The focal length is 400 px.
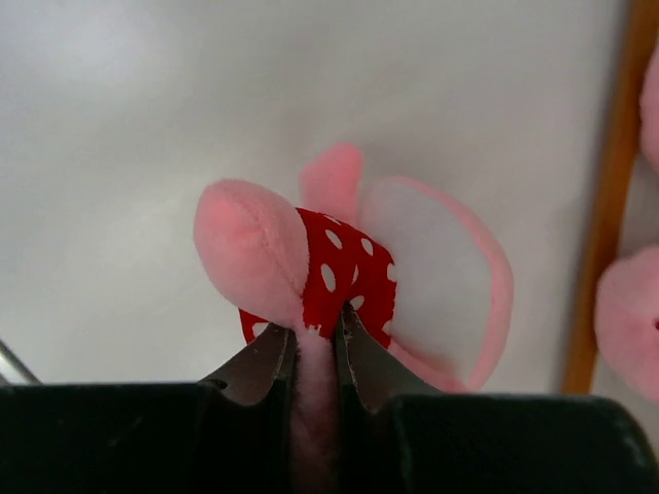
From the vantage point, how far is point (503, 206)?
0.30m

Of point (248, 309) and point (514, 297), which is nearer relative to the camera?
point (248, 309)

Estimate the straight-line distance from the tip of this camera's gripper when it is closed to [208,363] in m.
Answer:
0.17

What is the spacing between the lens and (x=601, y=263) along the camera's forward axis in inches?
12.00

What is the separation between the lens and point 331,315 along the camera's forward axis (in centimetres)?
11.5

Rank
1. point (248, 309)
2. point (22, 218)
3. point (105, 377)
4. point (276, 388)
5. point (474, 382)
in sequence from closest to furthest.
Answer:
point (276, 388) < point (248, 309) < point (22, 218) < point (105, 377) < point (474, 382)

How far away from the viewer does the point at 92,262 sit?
0.26 meters

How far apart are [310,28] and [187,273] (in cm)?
18.2

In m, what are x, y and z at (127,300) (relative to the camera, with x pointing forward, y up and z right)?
(0.272, -0.034, -0.137)

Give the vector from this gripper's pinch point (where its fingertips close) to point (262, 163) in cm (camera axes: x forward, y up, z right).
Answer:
(12.2, 7.9, -4.2)

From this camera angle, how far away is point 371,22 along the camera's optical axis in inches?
10.54

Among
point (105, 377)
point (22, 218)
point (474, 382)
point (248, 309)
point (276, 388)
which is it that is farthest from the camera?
point (474, 382)

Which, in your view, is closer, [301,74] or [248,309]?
[248,309]

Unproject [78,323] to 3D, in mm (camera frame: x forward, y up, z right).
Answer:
(269, -49, -169)

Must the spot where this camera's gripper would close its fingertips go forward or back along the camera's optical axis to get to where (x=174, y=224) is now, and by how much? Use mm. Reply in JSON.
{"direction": "forward", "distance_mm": 120}

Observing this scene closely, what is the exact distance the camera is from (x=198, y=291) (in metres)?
0.28

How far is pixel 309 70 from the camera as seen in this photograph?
10.49 inches

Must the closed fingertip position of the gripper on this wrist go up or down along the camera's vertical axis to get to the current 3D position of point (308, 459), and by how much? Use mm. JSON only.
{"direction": "down", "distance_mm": 22}

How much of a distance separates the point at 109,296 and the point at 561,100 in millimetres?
352

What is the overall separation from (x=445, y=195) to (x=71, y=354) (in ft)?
0.93

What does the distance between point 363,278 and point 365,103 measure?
166 millimetres

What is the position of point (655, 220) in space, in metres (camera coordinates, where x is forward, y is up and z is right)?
(0.322, 0.024, 0.264)

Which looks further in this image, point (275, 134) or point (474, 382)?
point (474, 382)

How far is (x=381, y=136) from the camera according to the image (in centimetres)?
28.1

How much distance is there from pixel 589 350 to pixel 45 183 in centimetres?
40.5

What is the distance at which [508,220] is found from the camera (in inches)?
12.02

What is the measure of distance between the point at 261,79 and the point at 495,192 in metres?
0.19
